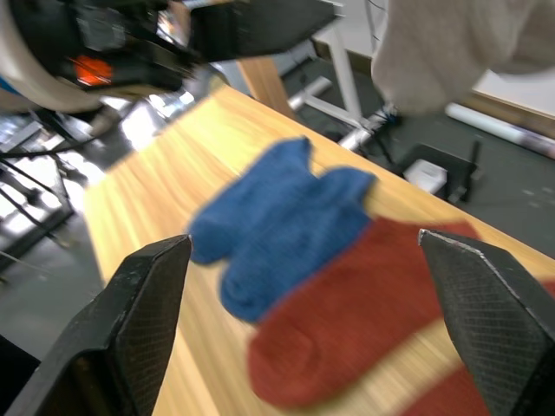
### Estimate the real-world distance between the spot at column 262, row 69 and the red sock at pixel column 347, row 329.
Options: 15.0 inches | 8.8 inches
15.0 inches

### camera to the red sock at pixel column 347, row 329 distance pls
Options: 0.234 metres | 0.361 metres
0.234 metres

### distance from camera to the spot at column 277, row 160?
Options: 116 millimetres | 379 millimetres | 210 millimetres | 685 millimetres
379 millimetres

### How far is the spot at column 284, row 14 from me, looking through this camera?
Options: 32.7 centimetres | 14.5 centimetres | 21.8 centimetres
14.5 centimetres

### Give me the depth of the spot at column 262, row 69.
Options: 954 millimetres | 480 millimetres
480 millimetres

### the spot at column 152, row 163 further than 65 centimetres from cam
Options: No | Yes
No

